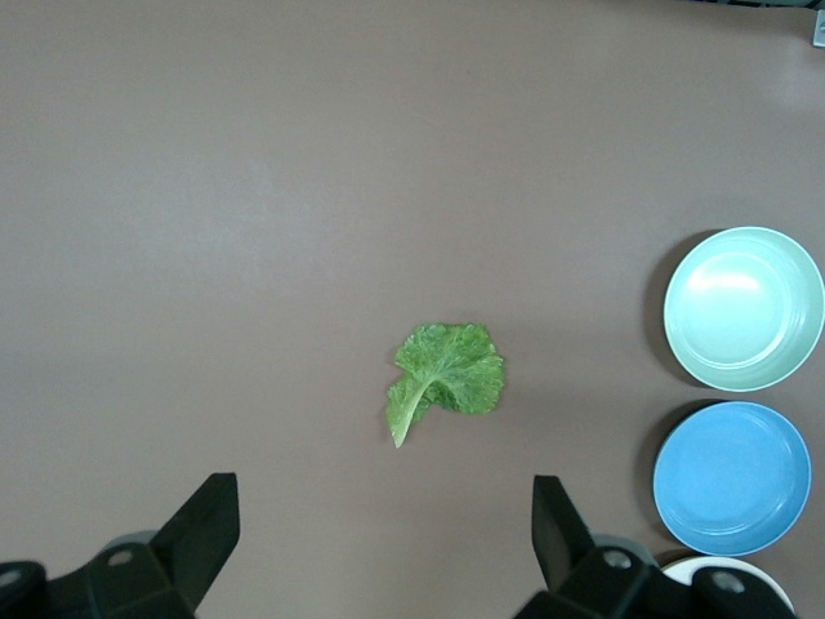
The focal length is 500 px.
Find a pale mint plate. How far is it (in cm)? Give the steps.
Position in the image: (745, 293)
Edge pixels: (744, 227), (744, 391)
Apparent size = 391 - 227 = 164 px
Actual size ≈ 19.9 cm
Distance = focal length * actual size / apparent size = 500 * 19.9 / 164 = 60.7 cm
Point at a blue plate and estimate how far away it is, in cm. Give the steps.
Position in the image: (731, 476)
Edge pixels: (732, 401), (732, 555)
Apparent size = 555 - 401 = 154 px
Actual size ≈ 19.6 cm
Distance = focal length * actual size / apparent size = 500 * 19.6 / 154 = 63.6 cm
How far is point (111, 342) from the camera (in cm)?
59.9
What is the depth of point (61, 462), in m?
0.61
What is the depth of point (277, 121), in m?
0.58
